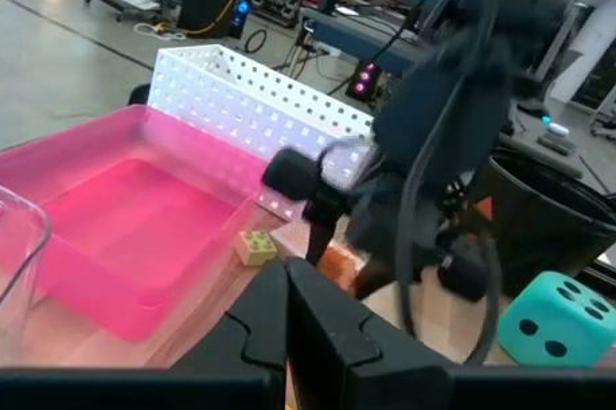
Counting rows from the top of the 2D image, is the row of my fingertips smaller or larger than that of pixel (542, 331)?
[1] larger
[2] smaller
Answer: 2
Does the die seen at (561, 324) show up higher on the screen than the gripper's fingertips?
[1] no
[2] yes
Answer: 1
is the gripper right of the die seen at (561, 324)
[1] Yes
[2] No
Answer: 2
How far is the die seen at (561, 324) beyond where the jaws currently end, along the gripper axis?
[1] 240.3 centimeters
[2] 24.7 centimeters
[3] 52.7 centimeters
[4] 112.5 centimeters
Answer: 2
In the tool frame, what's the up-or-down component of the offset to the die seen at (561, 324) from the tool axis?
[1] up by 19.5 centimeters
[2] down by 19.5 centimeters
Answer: 2
